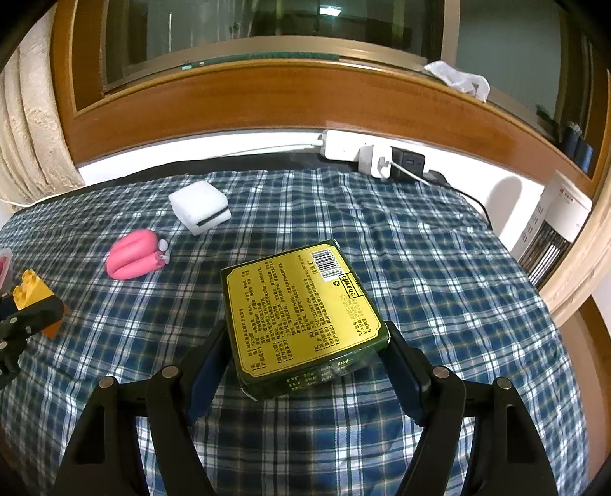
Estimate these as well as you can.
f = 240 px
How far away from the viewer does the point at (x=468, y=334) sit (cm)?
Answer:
14.2 cm
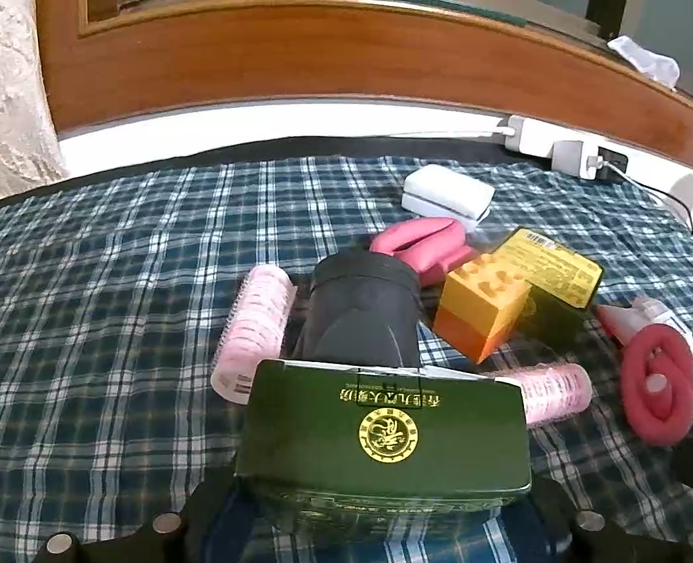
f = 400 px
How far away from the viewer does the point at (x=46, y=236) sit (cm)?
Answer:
27.1 cm
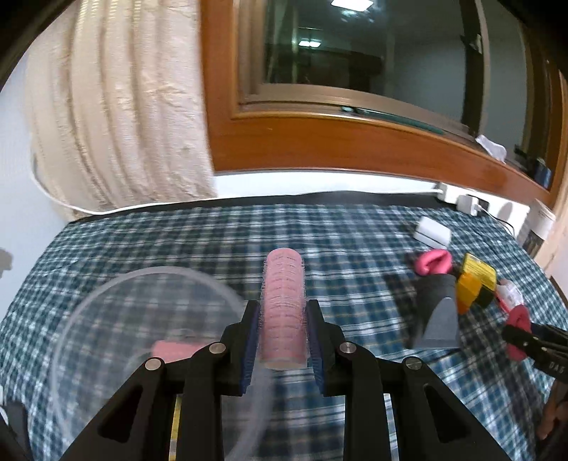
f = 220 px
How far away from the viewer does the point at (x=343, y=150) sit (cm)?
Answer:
37.6 cm
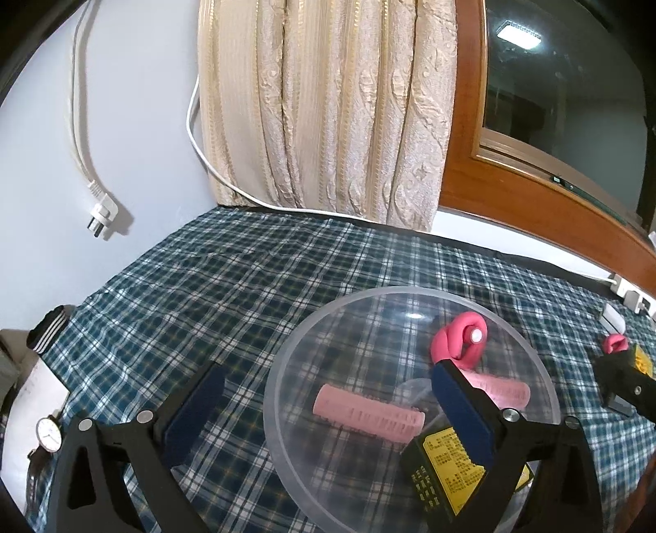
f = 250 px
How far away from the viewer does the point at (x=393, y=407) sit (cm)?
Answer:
14.8 cm
